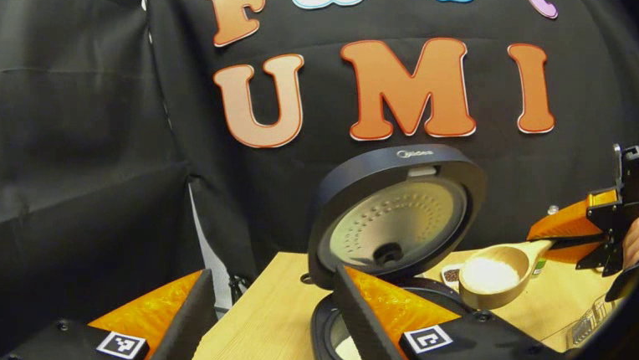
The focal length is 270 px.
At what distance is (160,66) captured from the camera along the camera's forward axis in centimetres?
82.4

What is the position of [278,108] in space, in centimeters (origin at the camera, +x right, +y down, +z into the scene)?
(-12.3, -24.9, 78.5)

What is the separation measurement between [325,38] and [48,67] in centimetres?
80.0

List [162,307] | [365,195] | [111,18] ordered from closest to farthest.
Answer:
[162,307], [365,195], [111,18]

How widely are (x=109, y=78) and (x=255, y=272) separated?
3.562 ft

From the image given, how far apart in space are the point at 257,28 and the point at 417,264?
850 mm

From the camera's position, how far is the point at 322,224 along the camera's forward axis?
279mm

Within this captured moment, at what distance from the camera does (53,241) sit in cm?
37.8

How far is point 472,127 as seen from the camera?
64.4 centimetres

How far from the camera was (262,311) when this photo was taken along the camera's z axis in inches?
20.87

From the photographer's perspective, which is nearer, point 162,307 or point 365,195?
point 162,307

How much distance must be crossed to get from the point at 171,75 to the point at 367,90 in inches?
28.90

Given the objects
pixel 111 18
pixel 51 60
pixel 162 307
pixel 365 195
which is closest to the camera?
pixel 162 307

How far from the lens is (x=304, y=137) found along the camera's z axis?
79.0 centimetres

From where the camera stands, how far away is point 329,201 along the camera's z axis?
25.8 cm

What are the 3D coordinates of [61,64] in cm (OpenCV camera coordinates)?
(-68.3, -35.3, 39.8)

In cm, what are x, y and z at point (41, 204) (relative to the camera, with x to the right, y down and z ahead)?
(-61.9, 8.7, 35.7)

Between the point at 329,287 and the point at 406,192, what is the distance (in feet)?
0.720

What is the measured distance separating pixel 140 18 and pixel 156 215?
931 mm

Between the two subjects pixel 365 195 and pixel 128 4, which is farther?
pixel 128 4

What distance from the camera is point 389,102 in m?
0.679

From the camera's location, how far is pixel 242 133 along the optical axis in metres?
0.852
